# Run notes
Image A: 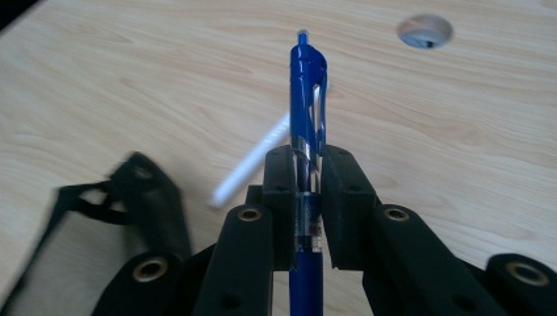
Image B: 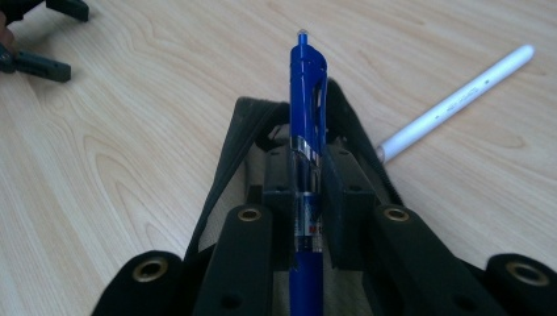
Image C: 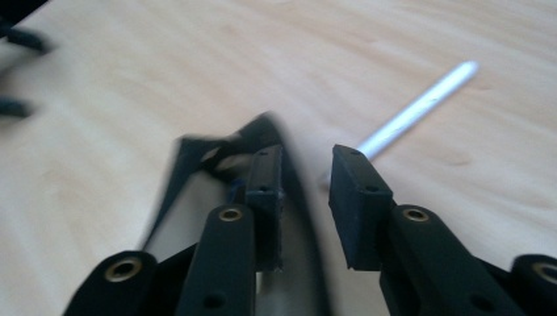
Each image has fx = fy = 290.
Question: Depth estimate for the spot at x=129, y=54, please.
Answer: 313 mm

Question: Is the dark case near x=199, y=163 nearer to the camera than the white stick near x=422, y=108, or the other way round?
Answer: the dark case

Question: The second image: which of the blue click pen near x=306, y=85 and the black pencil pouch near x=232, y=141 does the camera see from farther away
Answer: the black pencil pouch

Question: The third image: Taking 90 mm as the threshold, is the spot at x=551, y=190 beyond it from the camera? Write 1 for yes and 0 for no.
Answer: 1

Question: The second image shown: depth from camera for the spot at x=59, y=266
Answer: 213 mm

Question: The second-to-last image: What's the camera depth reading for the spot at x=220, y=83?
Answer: 263 mm

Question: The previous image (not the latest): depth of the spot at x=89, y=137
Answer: 263 mm

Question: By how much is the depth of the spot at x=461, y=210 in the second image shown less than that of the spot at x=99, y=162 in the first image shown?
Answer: 88 mm

